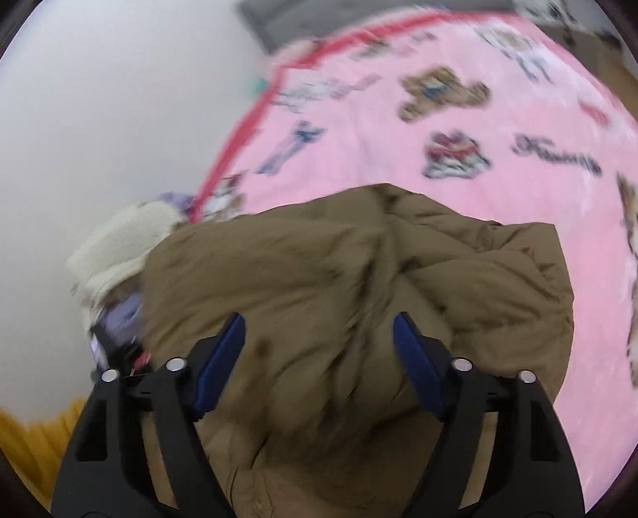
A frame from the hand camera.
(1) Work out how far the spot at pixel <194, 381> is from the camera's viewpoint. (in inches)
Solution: Looks like 2.7 inches.
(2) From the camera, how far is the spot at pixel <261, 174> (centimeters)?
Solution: About 54.6 centimeters from the camera.
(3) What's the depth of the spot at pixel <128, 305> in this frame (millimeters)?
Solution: It's roughly 471 millimeters from the lens.
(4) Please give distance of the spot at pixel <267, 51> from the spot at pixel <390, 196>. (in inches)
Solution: That's roughly 67.4 inches.
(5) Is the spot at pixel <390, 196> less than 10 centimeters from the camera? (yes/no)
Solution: No.
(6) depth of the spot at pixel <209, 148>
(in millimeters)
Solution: Roughly 1007 millimeters from the viewpoint.
